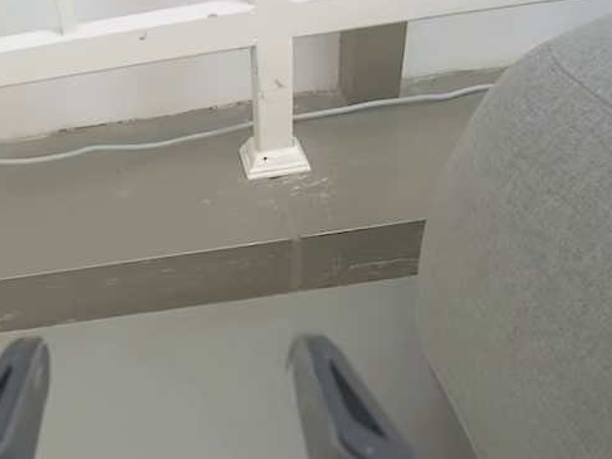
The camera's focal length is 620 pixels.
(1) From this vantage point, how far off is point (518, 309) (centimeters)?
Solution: 34.0 centimeters
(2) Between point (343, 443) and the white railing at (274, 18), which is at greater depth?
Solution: the white railing at (274, 18)
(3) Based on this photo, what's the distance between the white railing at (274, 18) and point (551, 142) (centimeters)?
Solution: 38.0 centimeters
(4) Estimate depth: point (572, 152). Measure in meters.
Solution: 0.323 meters
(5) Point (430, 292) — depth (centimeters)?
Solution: 45.3 centimeters
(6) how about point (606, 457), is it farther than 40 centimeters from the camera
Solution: no
